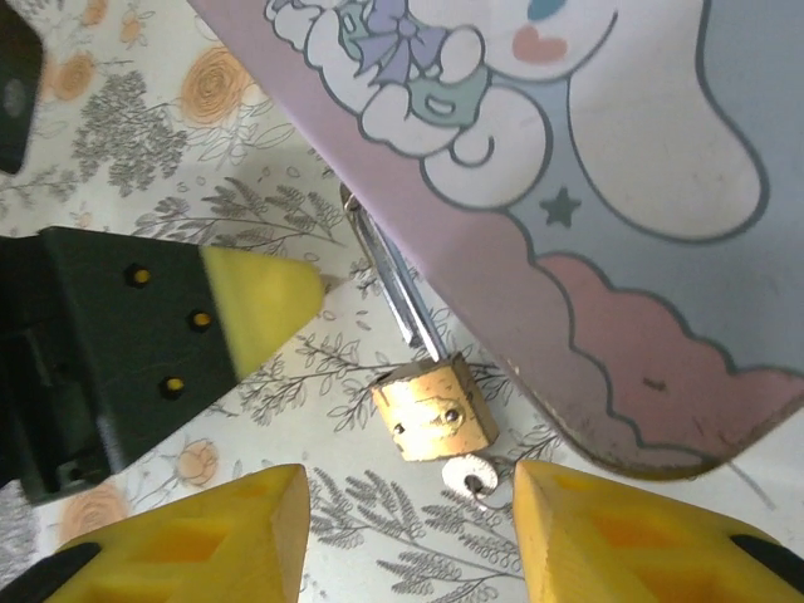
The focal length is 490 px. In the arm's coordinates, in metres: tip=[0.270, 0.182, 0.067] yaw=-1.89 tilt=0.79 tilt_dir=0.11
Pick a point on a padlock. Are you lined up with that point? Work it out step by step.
Padlock: at (431, 405)
Going straight down, the gripper lands at: (483, 469)
Error right in the image ≈ -0.008 m
Error up in the image ≈ 0.017 m
Image right, in the arm's axes = (cos(yaw), sin(yaw)) = (cos(-1.89), sin(-1.89)) = (-0.314, -0.949)
Image up, in the arm's axes = (-sin(yaw), cos(yaw)) = (0.949, -0.314)
Move = error right × image right + error up × image up = -0.008 × (-0.314, -0.949) + 0.017 × (0.949, -0.314) = (0.019, 0.002) m
New position = tip + move = (0.270, 0.182) + (0.019, 0.002) = (0.289, 0.184) m
Length of the move = √(0.019² + 0.002²) = 0.019 m
Lined up (within 0.02 m)? 0.019 < 0.02, so yes
